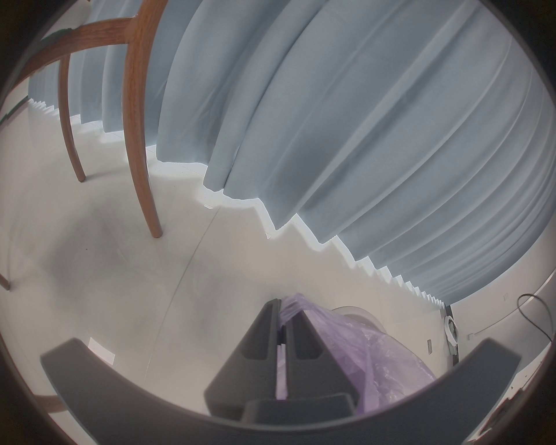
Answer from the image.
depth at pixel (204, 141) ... 39 cm.
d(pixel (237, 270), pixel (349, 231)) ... 48 cm.
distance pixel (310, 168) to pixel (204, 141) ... 33 cm.
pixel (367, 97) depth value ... 22 cm.
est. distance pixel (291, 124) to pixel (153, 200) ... 34 cm.
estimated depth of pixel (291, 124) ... 32 cm.
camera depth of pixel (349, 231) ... 60 cm.
